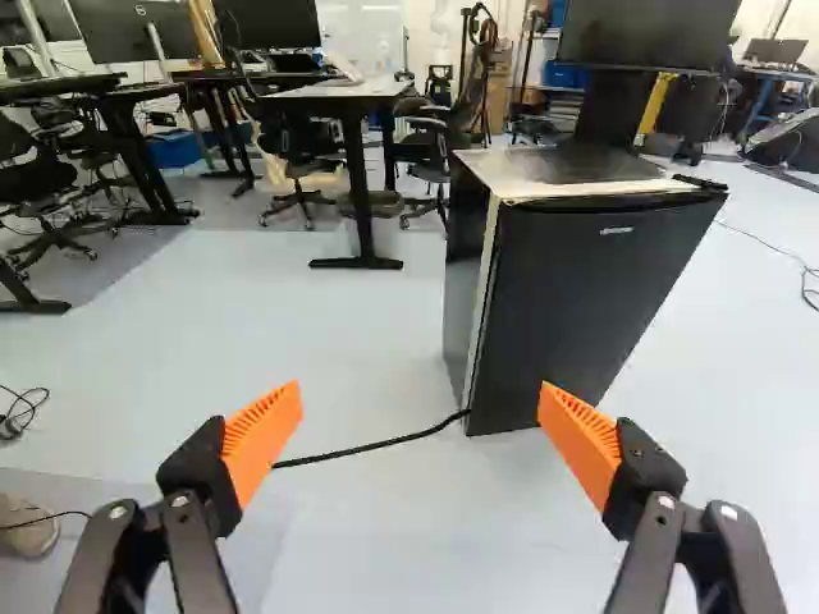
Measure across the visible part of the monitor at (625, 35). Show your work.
Physical span ≈ 160.6 cm
Endpoints: (561, 35), (728, 35)
Apparent span = 728 - 561 = 167 px
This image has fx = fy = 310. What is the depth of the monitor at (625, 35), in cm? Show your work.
Depth = focal length × physical span / apparent span = 310 × 160.6 / 167 = 298.1 cm
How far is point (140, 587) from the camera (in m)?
0.09
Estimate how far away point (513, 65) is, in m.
4.69
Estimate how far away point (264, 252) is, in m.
2.02
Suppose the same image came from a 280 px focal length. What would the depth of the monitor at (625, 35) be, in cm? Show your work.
Depth = focal length × physical span / apparent span = 280 × 160.6 / 167 = 269.3 cm
